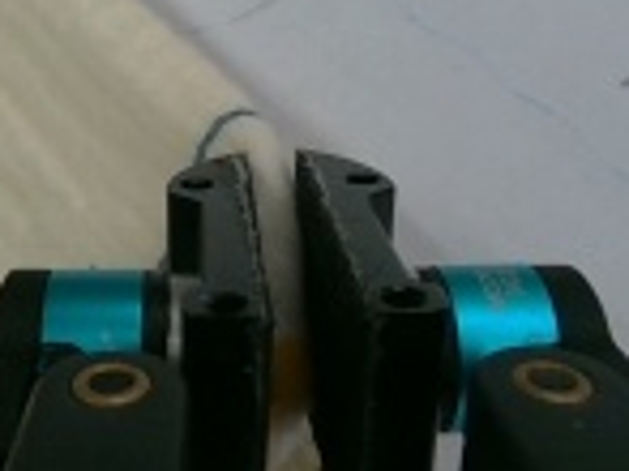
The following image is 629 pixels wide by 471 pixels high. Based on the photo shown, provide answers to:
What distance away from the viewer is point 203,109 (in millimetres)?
116

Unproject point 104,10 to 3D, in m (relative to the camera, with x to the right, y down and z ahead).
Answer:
(-0.031, -0.033, 0.132)

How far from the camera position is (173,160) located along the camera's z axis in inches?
4.58

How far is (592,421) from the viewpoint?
0.07 metres

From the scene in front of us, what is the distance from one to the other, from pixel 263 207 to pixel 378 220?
0.02 meters

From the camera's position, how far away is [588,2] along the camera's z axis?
6.09 inches

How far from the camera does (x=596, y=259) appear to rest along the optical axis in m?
0.14

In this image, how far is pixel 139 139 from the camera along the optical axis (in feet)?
0.40

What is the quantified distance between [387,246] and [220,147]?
33 mm

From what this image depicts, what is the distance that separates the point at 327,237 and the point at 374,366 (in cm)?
1.8

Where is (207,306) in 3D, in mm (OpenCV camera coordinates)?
(-9, 6, 76)

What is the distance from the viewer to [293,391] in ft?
0.32

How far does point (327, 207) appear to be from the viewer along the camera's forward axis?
0.09 m

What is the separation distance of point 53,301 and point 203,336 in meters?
0.01

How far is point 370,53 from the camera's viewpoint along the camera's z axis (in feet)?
0.52

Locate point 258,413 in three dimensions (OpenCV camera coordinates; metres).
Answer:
(-0.005, 0.014, 0.077)

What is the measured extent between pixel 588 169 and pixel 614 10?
0.03 metres
